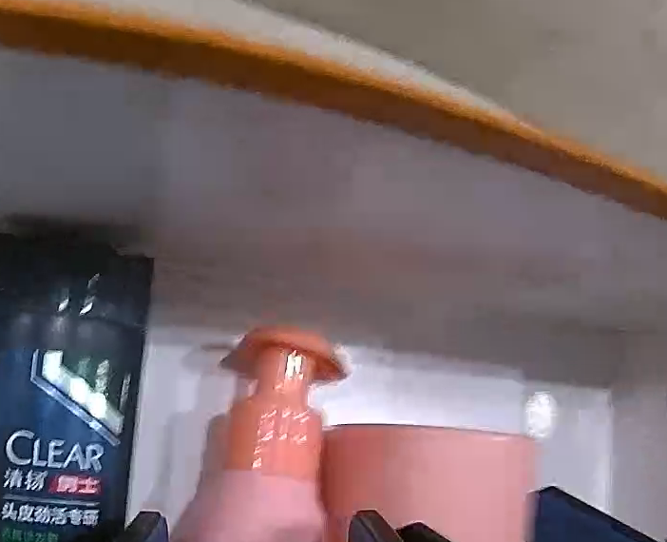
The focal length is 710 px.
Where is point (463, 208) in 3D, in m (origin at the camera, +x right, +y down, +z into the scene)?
(0.026, -0.013, 0.143)

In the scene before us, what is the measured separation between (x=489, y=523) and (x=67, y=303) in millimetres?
110

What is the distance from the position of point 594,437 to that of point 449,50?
16.1 cm

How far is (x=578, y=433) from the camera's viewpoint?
23.0 centimetres

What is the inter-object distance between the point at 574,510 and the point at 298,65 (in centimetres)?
13.3

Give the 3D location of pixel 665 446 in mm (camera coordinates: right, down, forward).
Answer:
(127, 62, 242)

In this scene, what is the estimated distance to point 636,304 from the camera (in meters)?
0.211

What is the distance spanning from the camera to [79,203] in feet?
0.446

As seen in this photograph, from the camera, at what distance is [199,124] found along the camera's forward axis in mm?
108

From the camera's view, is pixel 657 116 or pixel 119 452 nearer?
pixel 119 452

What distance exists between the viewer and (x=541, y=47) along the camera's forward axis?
281mm

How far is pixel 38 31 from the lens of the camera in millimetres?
82

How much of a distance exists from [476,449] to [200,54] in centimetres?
11.0

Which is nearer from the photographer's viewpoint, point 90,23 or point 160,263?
point 90,23

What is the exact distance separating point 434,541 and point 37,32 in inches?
4.22

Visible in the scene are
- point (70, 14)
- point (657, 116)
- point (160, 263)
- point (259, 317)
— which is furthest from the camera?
point (657, 116)

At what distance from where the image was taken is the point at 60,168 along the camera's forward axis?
12.0cm

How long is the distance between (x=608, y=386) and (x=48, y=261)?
193mm

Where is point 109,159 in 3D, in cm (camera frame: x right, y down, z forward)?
(-3.8, -2.0, 11.7)

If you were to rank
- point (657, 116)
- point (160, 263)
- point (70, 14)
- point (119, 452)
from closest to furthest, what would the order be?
point (70, 14)
point (119, 452)
point (160, 263)
point (657, 116)

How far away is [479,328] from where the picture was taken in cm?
22.1

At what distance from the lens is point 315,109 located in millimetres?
106

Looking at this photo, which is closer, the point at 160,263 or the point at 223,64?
the point at 223,64
